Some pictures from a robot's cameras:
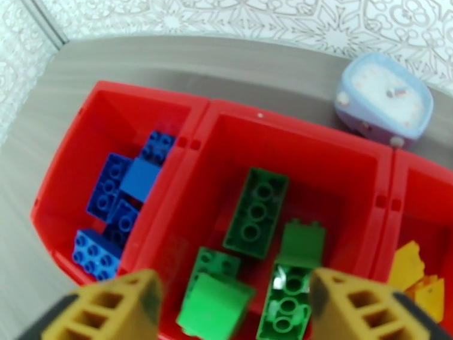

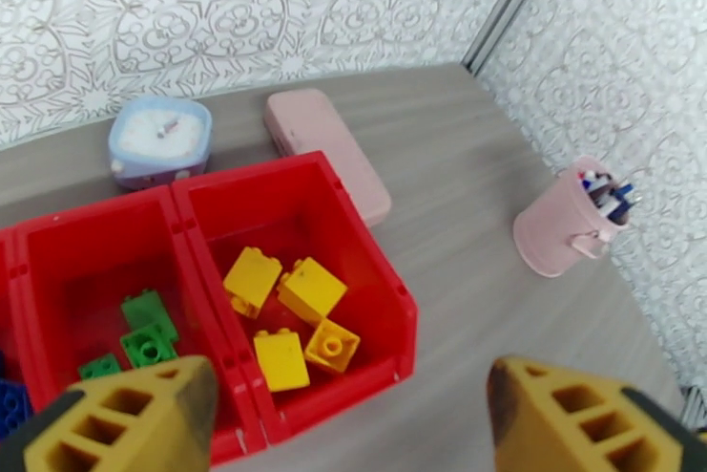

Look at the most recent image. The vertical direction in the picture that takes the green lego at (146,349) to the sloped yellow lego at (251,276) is up.
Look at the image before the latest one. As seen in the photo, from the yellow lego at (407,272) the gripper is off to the left.
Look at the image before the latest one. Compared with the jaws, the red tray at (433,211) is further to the right in the image.
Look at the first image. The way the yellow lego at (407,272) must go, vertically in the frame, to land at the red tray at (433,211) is up.
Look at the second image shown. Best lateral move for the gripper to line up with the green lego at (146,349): left.
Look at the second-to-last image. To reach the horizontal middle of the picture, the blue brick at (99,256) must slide right.
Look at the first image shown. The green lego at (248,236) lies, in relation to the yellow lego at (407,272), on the left side of it in the image.
